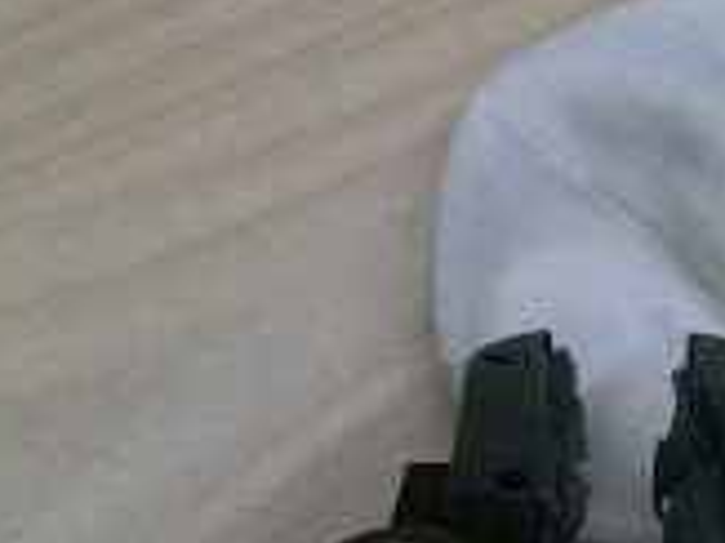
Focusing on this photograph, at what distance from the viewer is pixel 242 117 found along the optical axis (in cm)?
13.8

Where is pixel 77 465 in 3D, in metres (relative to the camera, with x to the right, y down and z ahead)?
(-0.032, 0.022, 0.116)

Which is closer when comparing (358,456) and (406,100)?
(358,456)

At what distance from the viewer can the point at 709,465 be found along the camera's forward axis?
0.260 feet

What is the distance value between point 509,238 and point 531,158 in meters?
0.01

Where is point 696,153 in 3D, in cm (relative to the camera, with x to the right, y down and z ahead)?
(4.2, -1.5, 11.9)

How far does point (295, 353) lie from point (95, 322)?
24 mm

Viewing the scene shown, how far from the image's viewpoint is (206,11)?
14.8 cm

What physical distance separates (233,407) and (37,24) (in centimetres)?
6.4

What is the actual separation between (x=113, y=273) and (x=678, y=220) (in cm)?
7.0

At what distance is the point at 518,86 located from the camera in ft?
0.43

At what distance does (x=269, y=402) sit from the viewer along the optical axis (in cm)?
11.8

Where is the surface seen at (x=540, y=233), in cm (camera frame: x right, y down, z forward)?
(2.2, -0.5, 11.5)

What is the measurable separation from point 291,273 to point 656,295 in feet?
0.15

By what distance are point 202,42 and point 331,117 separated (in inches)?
0.87

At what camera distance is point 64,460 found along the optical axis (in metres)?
0.12

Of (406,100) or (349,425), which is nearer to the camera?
(349,425)

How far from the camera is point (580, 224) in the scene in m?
0.12

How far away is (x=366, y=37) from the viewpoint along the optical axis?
0.475 ft

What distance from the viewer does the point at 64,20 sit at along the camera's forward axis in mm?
148
